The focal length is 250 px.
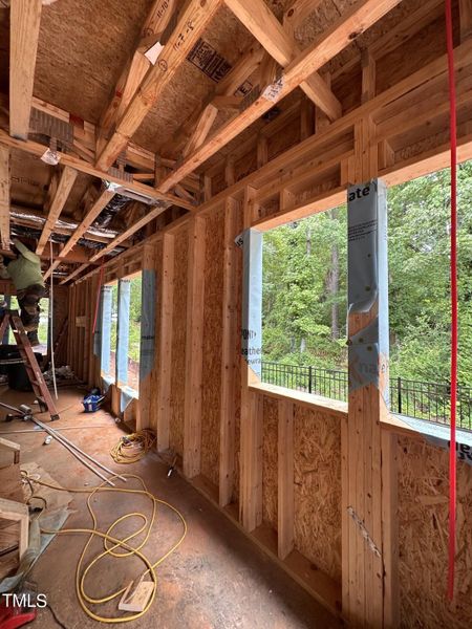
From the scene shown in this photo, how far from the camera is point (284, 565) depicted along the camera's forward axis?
1.74 m

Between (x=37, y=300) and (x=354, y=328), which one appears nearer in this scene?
(x=354, y=328)

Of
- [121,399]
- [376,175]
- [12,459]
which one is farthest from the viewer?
[121,399]

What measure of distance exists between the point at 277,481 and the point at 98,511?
1.63 meters

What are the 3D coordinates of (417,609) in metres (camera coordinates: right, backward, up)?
(0.91, -1.27, -1.48)

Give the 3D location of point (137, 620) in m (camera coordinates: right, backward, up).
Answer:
(-0.55, -1.42, -1.71)

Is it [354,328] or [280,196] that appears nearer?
[354,328]

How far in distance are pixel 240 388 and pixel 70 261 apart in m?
4.94

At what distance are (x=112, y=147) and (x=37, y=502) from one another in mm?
3075

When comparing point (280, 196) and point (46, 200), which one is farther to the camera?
point (46, 200)

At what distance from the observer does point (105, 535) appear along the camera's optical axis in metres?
1.98

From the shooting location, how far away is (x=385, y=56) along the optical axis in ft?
4.82

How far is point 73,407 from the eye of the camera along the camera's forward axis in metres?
4.98

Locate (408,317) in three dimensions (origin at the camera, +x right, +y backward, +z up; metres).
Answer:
(5.91, -8.68, -0.09)

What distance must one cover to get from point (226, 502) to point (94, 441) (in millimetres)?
2263

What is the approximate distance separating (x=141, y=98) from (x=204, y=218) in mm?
1368

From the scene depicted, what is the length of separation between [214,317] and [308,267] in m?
9.81

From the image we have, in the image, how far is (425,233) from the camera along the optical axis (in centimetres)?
882

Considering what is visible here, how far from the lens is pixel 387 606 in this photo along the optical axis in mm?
1294

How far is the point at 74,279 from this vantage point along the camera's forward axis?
314 inches

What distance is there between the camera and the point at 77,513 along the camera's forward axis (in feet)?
7.25

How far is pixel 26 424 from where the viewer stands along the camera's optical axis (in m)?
4.13

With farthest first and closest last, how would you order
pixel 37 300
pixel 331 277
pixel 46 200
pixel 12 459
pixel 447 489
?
pixel 331 277, pixel 37 300, pixel 46 200, pixel 12 459, pixel 447 489
